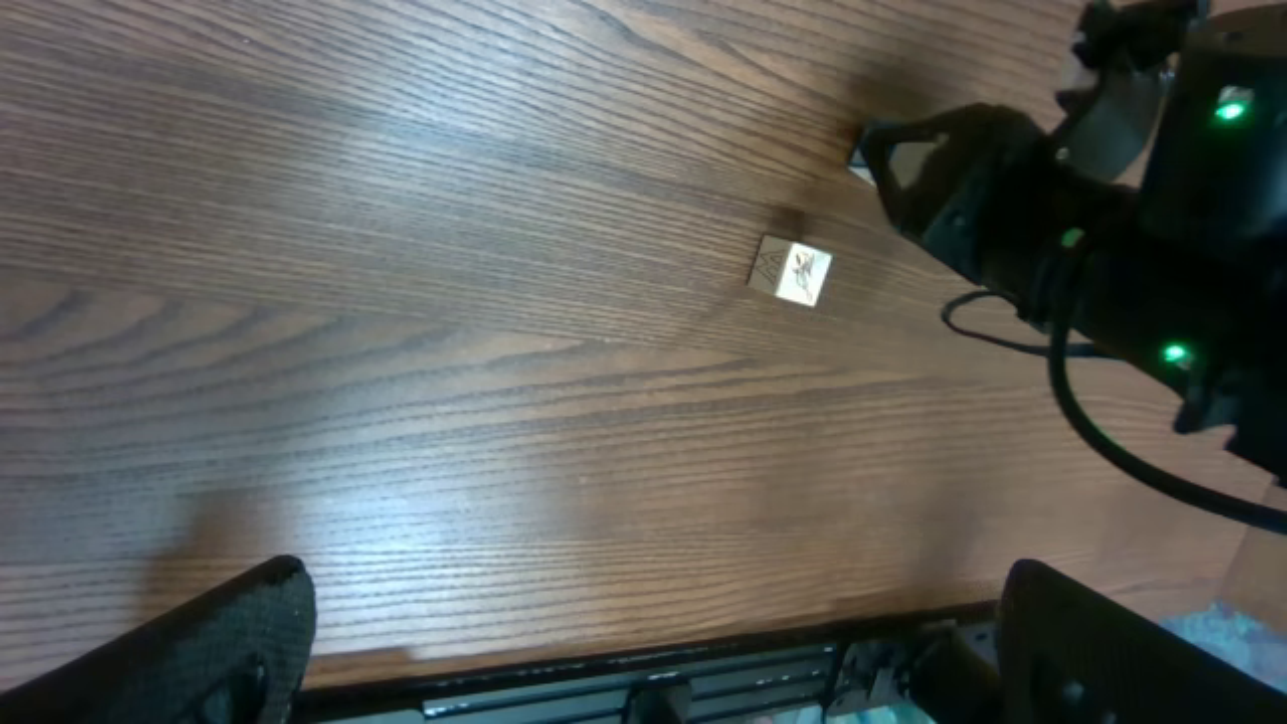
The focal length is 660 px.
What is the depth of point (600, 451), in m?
0.37
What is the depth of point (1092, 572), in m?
0.66
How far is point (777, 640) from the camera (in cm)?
47.8
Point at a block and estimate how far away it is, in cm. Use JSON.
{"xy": [789, 274], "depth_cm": 35.4}
